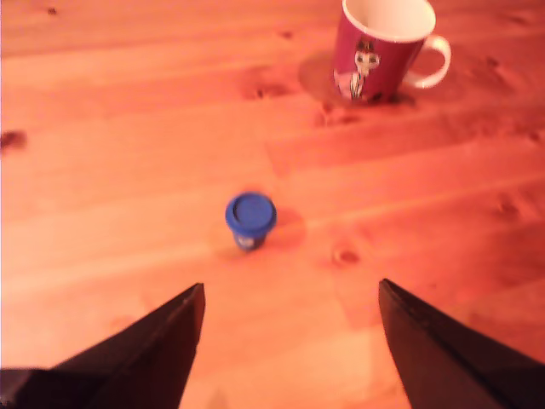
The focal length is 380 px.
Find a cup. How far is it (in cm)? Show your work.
Location: (380, 47)
Edge pixels: (335, 51), (450, 51)
Span in the image = 450 − 335 = 115 px
Real span ≈ 10.1 cm
Depth = focal length × real span / span in the image = 380 × 10.1 / 115 = 33.4 cm
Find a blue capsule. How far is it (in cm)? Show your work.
Location: (249, 217)
Edge pixels: (231, 229), (275, 207)
Span in the image = √((275 − 231)² + (229 − 207)²) = 49 px
Real span ≈ 3.5 cm
Depth = focal length × real span / span in the image = 380 × 3.5 / 49 = 27.1 cm
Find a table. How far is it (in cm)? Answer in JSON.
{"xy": [129, 153], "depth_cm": 33.4}
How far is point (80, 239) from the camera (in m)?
0.291
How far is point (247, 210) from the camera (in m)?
0.270
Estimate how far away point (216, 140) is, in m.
0.350
